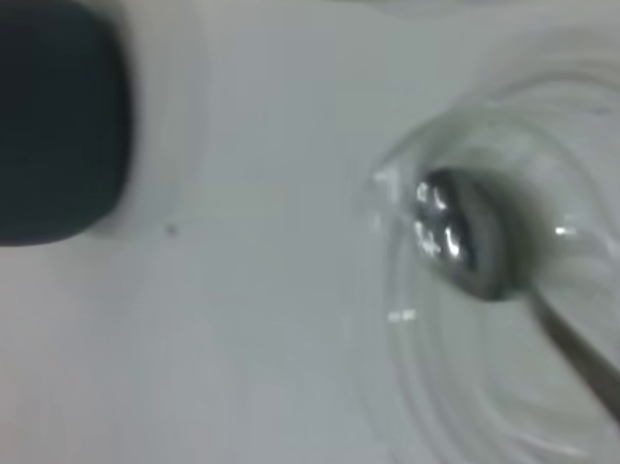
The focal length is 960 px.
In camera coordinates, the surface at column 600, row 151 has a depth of 0.172 metres.
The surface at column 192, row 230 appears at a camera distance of 0.312 metres.
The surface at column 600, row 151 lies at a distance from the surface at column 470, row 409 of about 0.065 metres.
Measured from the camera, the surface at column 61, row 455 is 0.432 metres away.
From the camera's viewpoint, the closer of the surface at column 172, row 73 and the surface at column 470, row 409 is the surface at column 470, row 409.
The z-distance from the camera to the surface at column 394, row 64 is 0.221 metres.
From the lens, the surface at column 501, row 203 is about 0.193 metres away.
